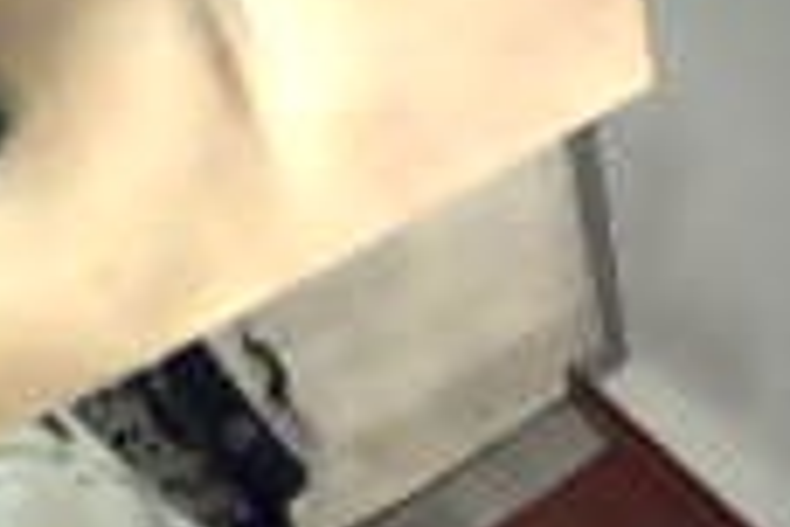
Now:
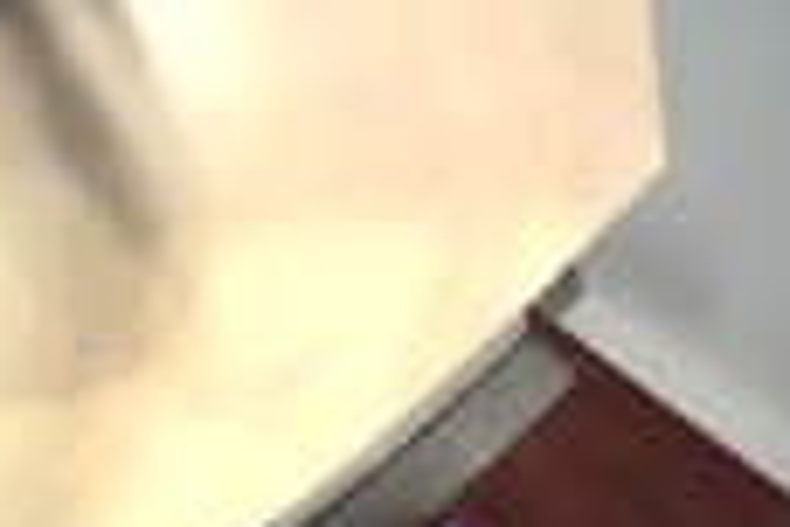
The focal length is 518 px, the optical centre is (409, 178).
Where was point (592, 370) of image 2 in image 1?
[628, 441]
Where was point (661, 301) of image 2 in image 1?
[705, 374]
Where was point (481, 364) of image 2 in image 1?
[511, 416]
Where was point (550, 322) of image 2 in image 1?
[590, 385]
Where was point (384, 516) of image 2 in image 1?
out of view
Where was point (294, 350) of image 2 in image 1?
[382, 103]
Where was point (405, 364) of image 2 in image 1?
[449, 155]
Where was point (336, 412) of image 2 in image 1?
[397, 173]
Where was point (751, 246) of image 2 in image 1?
out of view
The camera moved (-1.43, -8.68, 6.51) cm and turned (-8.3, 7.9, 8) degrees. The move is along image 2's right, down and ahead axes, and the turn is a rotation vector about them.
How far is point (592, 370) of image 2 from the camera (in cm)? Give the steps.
In image 1: (628, 441)
Lens distortion: too large to triangulate
Depth by eye: about 133.9 cm
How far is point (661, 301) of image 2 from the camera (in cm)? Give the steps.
In image 1: (705, 374)
Lens distortion: too large to triangulate
Depth by eye: about 112.0 cm
